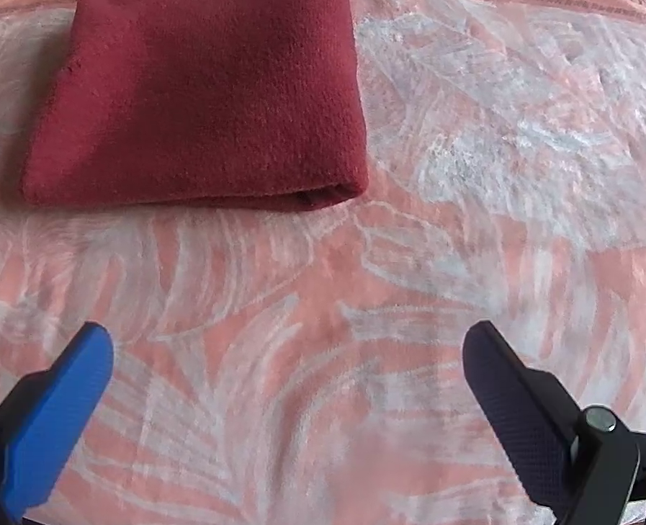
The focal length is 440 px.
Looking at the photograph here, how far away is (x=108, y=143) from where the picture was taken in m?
0.269

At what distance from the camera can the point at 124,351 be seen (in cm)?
24.9

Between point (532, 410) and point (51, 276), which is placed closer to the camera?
point (532, 410)

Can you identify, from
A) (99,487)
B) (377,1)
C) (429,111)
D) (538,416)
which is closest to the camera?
(538,416)

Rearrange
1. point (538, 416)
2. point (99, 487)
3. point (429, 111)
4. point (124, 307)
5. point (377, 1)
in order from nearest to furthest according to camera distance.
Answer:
point (538, 416) → point (99, 487) → point (124, 307) → point (429, 111) → point (377, 1)

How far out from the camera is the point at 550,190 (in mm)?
286

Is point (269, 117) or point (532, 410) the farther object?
point (269, 117)

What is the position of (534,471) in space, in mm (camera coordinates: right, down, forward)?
(44, 44, 77)

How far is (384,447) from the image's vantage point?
220 millimetres

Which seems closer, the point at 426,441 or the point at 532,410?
the point at 532,410

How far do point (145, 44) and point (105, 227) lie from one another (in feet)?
0.476

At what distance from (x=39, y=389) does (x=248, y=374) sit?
6.63 inches

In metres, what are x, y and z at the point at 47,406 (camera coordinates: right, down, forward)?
(-0.056, 0.032, 0.076)

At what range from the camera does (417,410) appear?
22.8cm

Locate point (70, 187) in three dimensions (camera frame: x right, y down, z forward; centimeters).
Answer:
(-17.1, -4.7, 26.1)

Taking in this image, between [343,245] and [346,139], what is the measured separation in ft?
0.213

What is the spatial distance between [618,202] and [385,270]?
0.196 meters

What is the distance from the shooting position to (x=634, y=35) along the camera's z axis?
14.67 inches

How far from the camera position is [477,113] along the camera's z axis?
1.035ft

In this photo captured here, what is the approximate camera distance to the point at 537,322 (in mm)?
246

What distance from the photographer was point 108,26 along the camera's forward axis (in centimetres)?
28.2

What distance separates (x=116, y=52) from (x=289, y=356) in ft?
0.830

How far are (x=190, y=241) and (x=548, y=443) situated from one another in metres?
0.248
